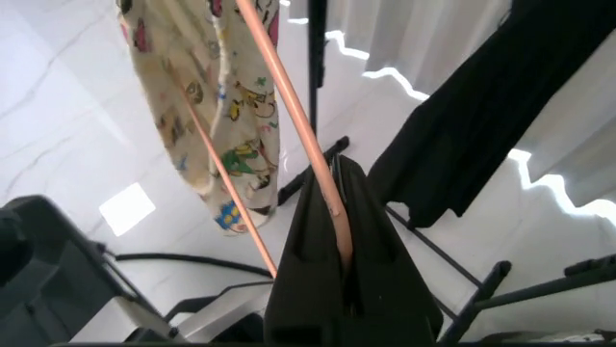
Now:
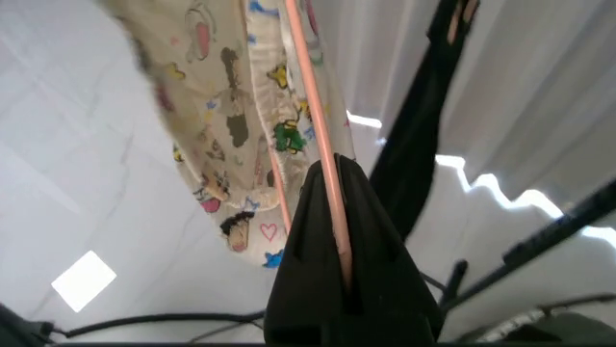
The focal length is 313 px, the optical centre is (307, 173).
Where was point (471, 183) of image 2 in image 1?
[533, 181]
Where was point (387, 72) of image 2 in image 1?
[464, 46]
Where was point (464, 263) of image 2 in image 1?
[508, 265]
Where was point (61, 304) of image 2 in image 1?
[107, 226]
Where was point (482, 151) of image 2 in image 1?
[556, 149]
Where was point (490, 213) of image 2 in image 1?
[547, 216]
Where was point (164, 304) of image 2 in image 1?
[202, 246]
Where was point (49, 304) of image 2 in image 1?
[102, 226]
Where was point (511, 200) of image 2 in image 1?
[576, 206]
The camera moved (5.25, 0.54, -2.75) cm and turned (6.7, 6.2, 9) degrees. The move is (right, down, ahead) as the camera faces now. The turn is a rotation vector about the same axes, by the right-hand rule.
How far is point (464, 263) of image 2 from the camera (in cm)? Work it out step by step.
Same point in image 1: (508, 265)
Lens distortion: small
Corrected for the turn = (508, 265) rotated by (-6.7, -6.2, -9) degrees = (483, 269)
Disparity in x = 483 - 464 = 19 px
Pixels from centre = 483 - 307 = 176 px
Depth = (focal length * move right - pixels from centre * move ahead) / disparity = (313 * 5.25 - 176 * (-2.75)) / 19 = (1643.25 - (-484)) / 19 = 2127.25 / 19 = 112.0 cm
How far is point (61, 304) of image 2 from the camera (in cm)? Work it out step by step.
Same point in image 1: (107, 226)
Lens distortion: small
Corrected for the turn = (107, 226) rotated by (-6.7, -6.2, -9) degrees = (63, 308)
Disparity in y = 308 - 304 = 4 px, too small to triangulate
Estimated depth ≈ 104.6 cm
